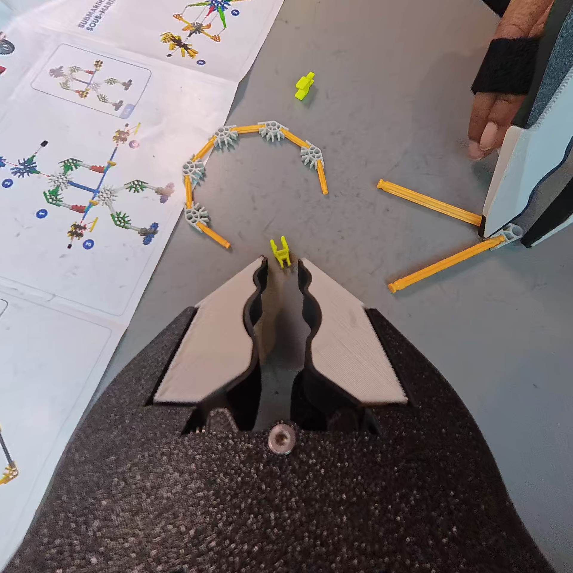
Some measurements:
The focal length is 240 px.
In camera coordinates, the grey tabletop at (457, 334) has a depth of 15.2 cm.
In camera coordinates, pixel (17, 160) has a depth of 16.2 cm.
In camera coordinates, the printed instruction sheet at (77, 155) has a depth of 16.6 cm.
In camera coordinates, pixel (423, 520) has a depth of 4.1 cm.
